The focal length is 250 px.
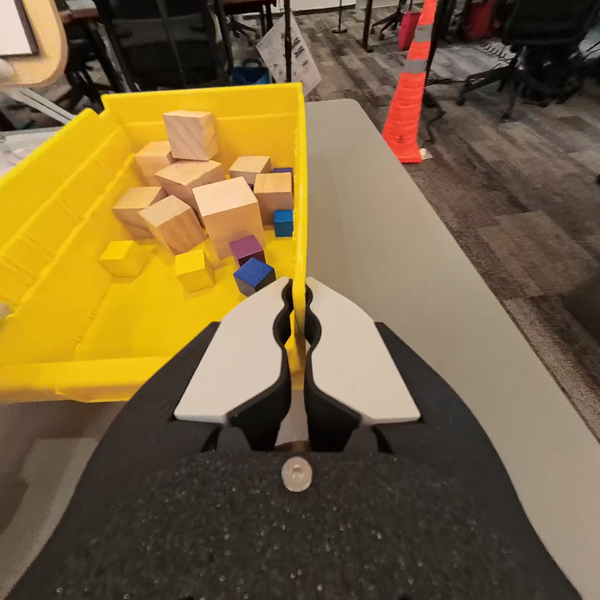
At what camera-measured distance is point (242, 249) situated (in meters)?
0.228

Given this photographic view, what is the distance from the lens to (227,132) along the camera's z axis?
0.944 ft

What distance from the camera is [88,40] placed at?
5.989ft

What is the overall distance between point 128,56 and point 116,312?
5.501 feet

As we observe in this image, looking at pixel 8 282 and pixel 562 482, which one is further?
pixel 8 282

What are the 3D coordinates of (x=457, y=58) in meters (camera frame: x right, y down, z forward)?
(1.756, -2.680, 2.798)

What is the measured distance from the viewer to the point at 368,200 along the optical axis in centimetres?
31.1

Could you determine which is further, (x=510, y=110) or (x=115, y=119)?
(x=510, y=110)

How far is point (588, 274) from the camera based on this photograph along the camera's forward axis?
1.067 m

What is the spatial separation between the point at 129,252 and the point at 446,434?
0.274m

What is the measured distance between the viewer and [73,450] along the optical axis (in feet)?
0.550

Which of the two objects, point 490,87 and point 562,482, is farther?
point 490,87

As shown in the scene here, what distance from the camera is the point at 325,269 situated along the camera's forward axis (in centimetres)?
24.9

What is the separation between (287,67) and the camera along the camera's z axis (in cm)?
128.1

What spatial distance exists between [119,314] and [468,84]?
3.208 meters

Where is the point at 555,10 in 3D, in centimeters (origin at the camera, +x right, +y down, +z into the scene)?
(159.0, -180.3, 156.9)

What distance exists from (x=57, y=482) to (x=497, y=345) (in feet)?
1.047

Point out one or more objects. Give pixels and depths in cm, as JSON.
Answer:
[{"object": "yellow box", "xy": [42, 207], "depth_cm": 19.2}, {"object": "blue cube", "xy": [253, 276], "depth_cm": 20.8}, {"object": "wooden cubes", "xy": [227, 211], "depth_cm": 22.1}, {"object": "orange cone", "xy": [409, 97], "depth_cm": 140.5}]
